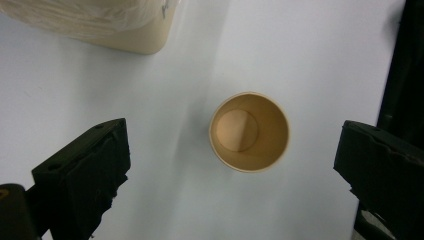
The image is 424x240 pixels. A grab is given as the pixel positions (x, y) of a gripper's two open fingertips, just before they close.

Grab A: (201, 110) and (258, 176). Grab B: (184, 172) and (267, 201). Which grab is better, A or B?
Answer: A

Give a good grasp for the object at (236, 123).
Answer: [[252, 177], [273, 94]]

